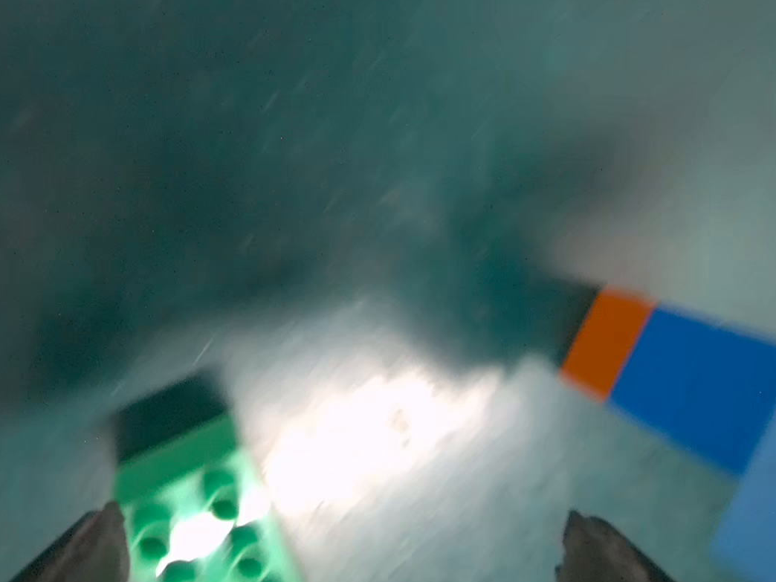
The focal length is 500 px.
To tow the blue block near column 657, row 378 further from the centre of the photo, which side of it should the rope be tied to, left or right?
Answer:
Right
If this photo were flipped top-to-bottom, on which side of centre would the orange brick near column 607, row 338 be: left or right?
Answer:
Right
